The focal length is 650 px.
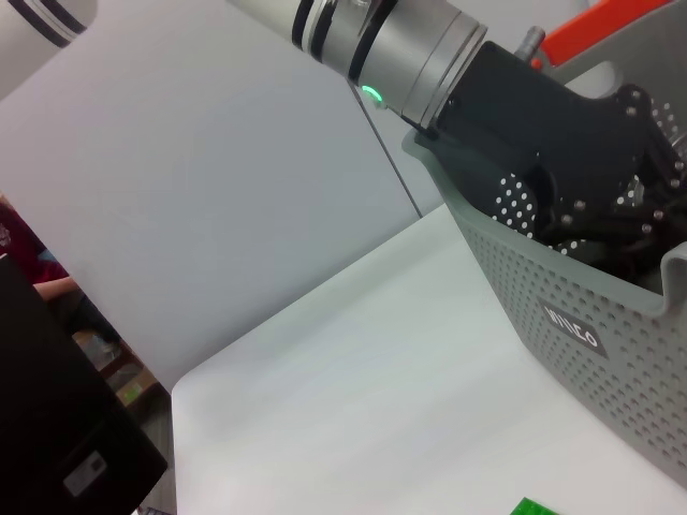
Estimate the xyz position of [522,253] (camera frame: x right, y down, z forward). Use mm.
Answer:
(87, -4, 329)

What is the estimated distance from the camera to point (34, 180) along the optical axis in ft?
2.281

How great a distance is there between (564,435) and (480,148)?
0.196 metres

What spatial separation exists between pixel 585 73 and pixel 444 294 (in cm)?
23.4

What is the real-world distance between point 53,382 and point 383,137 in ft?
1.518

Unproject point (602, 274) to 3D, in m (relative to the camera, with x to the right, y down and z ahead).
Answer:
(0.107, 0.005, 0.279)

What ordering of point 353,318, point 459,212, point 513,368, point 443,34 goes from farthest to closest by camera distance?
point 353,318 > point 513,368 > point 459,212 > point 443,34

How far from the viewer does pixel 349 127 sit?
2.507ft

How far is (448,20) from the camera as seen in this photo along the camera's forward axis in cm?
31.6

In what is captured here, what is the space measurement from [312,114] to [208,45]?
134 mm

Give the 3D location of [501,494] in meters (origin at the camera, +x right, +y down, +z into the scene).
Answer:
(0.093, 0.142, 0.401)

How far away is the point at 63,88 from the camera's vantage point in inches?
26.47

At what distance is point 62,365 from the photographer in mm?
721

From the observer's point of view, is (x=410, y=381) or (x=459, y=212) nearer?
(x=459, y=212)

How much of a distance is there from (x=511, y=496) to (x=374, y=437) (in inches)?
5.41

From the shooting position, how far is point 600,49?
495mm

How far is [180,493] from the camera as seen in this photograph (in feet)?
1.910

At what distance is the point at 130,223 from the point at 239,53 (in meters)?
0.225

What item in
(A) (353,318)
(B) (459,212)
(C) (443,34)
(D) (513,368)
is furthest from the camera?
(A) (353,318)

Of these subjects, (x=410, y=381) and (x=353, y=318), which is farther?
(x=353, y=318)

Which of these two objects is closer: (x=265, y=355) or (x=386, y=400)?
(x=386, y=400)

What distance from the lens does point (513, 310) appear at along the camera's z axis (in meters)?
0.447

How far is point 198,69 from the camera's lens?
0.700 metres
